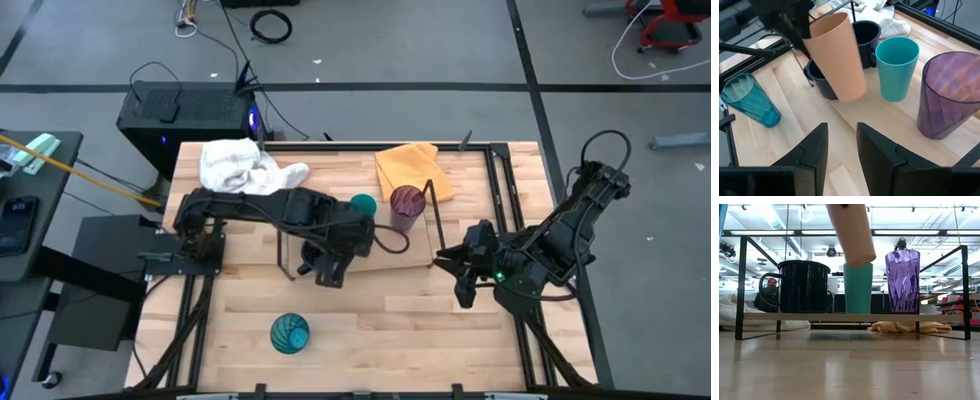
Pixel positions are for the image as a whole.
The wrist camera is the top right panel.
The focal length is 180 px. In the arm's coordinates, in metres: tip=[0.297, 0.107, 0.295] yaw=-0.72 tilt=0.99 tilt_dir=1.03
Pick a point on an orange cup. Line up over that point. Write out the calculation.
Orange cup: pixel (838, 55)
Where the gripper would land: (874, 193)
Offset right in the picture ≈ -0.016 m
Offset up in the picture ≈ 0.150 m
Picture right, in the arm's axes = (cos(yaw), sin(yaw)) = (cos(-0.72), sin(-0.72)) = (0.752, -0.659)
Picture up, in the arm's axes = (-sin(yaw), cos(yaw)) = (0.659, 0.752)
Move = offset right × picture right + offset up × picture up = -0.016 × (0.752, -0.659) + 0.150 × (0.659, 0.752) = (0.087, 0.123) m
Target = tip + move = (0.297, 0.107) + (0.087, 0.123) = (0.384, 0.230) m
Length of the move = √(0.087² + 0.123²) = 0.151 m
Lined up to begin with (within 0.02 m)? 0.151 ≥ 0.02, so no
